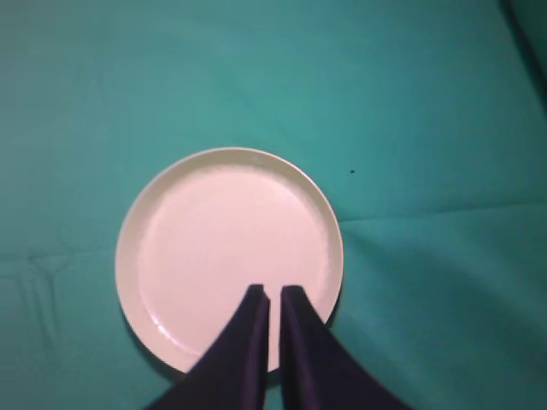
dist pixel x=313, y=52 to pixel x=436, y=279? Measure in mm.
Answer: approx. 250 mm
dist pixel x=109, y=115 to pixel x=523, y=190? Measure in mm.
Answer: approx. 402 mm
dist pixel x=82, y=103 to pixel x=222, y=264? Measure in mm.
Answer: approx. 231 mm
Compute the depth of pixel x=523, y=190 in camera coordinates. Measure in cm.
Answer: approx. 37.0 cm
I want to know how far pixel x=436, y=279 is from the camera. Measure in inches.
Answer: approx. 14.2 in
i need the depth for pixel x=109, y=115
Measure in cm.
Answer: approx. 43.7 cm
